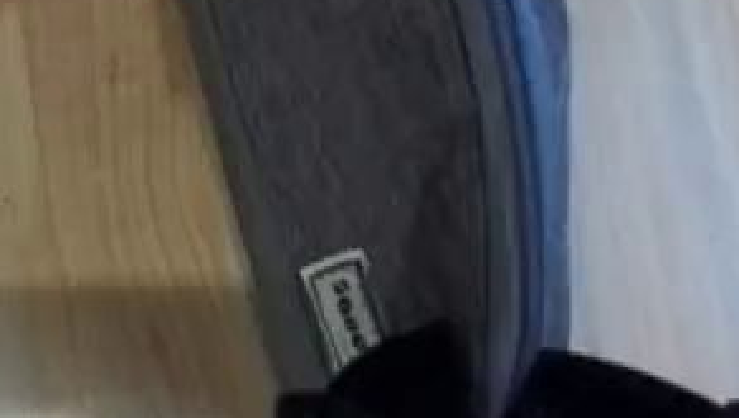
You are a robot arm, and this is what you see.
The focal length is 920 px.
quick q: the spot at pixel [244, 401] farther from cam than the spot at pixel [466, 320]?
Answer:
yep
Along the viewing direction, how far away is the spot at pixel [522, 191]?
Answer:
18.7 cm from the camera.
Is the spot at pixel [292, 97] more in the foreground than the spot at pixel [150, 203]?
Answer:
yep
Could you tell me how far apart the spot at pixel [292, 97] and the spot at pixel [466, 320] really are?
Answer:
They're about 6.6 cm apart.
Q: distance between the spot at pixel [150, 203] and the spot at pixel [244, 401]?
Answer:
That's roughly 6.2 cm.
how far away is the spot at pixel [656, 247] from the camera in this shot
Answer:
About 30.5 cm from the camera.
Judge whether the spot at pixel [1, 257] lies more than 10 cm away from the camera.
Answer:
yep
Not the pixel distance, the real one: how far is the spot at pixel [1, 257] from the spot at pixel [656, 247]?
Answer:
About 20.0 cm, straight-line.
